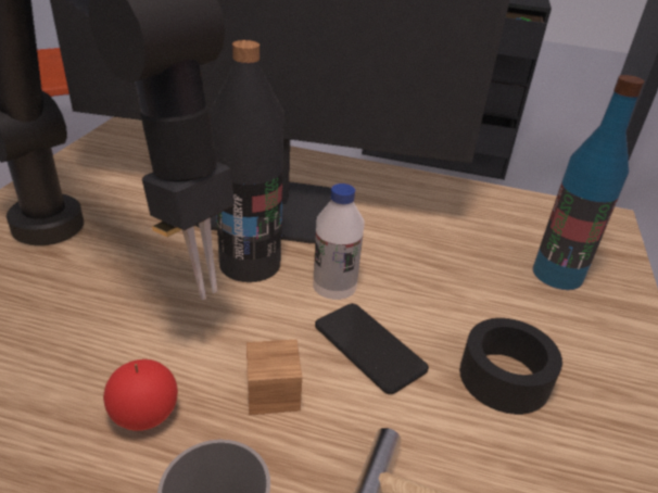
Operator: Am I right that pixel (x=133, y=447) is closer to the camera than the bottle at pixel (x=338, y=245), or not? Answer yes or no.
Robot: yes
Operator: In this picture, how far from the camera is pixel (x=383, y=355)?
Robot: 69 centimetres
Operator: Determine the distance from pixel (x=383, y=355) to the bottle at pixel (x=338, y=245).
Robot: 15 centimetres
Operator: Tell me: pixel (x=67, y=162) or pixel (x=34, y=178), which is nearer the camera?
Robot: pixel (x=34, y=178)
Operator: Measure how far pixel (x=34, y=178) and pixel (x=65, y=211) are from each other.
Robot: 7 centimetres
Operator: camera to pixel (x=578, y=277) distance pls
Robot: 82 centimetres
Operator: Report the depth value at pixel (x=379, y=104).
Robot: 83 centimetres
